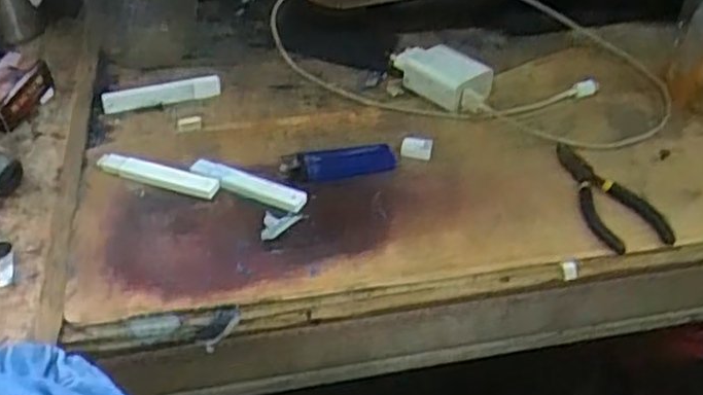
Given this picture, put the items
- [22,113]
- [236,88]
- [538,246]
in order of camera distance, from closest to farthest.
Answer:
[538,246] < [22,113] < [236,88]

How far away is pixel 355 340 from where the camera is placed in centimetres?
47.2

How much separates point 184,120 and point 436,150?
18.9 cm

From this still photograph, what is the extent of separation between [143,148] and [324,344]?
0.205 metres

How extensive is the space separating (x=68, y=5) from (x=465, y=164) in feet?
1.163

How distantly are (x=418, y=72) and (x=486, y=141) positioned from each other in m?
0.092

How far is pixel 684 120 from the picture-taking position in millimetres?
589

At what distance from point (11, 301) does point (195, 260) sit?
101 millimetres

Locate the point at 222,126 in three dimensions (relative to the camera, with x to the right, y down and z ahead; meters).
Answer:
(-0.097, -0.054, 0.553)

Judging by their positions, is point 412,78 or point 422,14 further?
point 422,14

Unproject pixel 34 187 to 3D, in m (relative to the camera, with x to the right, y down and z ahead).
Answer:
(-0.197, -0.006, 0.456)

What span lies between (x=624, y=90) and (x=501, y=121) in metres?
0.125

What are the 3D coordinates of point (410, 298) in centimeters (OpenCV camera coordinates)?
(3.6, 6.2, 44.5)

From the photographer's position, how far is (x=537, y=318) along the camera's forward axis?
1.638 ft

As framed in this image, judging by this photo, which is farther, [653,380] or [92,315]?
[653,380]

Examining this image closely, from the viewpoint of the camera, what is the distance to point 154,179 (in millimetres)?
492

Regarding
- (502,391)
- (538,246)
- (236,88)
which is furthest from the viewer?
(502,391)

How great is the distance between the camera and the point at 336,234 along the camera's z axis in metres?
0.469

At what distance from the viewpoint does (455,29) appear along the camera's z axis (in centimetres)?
69.9

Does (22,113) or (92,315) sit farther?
(22,113)

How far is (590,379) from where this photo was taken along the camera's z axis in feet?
4.066

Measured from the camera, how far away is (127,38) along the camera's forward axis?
0.650m

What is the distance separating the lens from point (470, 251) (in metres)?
0.461
